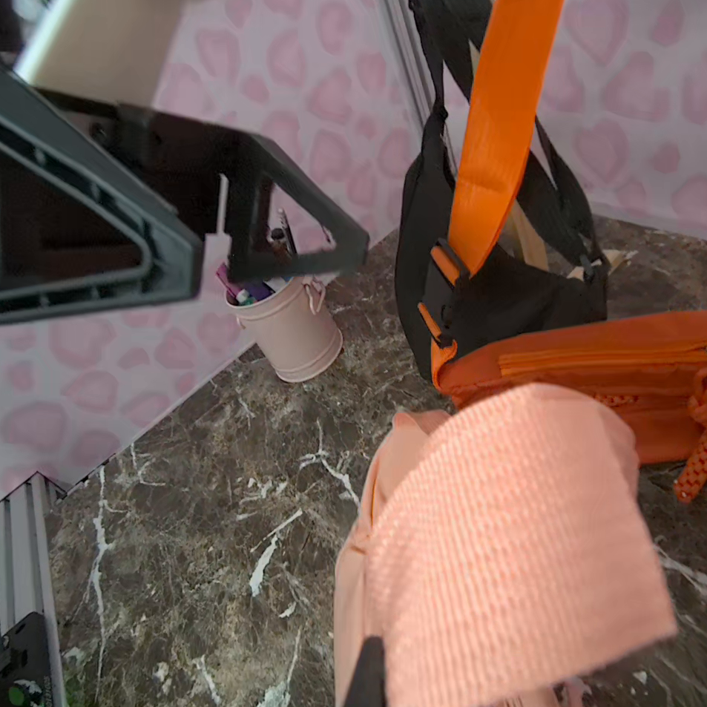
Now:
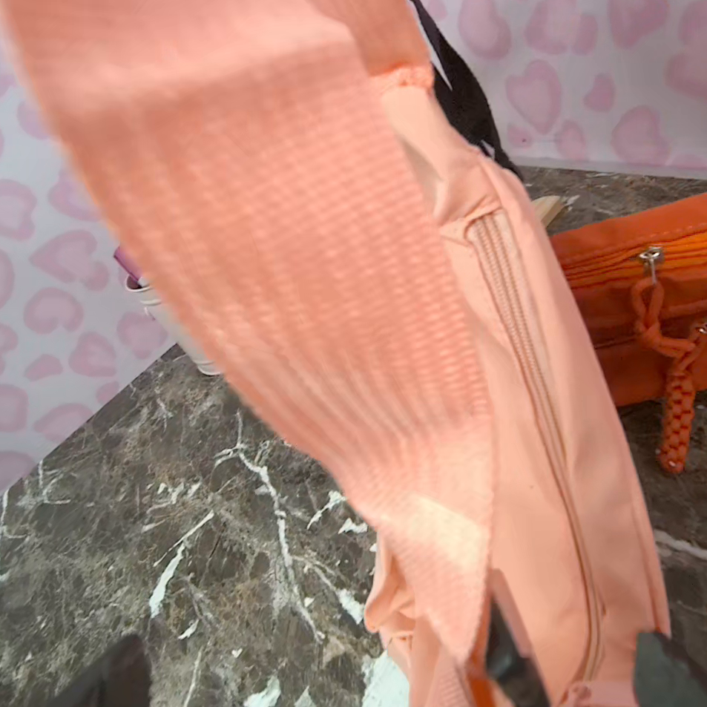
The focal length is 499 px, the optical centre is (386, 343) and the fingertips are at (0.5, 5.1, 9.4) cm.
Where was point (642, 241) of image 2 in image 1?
out of view
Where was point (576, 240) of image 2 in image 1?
[651, 327]
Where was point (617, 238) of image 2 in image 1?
[688, 330]
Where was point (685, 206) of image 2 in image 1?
out of view
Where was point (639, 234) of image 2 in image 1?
out of view
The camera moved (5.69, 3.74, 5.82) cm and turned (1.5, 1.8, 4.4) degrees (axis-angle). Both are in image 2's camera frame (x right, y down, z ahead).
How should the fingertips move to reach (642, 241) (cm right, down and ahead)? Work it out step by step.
Match in image 1: out of view, so can't triangulate
Depth by eye ≈ 24.8 cm
Right of the camera ≈ 12.7 cm
Down from the camera ≈ -4.7 cm
Offset = (right, down, depth) - fingertips = (12.7, -4.7, 24.8) - (0.5, 5.1, 9.4) = (12.2, -9.8, 15.4) cm
Is that point where the fingertips would close? no
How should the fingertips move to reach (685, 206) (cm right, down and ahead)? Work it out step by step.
Match in image 1: out of view, so can't triangulate
Depth by eye ≈ 24.3 cm
Right of the camera ≈ 14.6 cm
Down from the camera ≈ -6.2 cm
Offset = (right, down, depth) - fingertips = (14.6, -6.2, 24.3) - (0.5, 5.1, 9.4) = (14.1, -11.3, 14.9) cm
Is that point where the fingertips would close? no
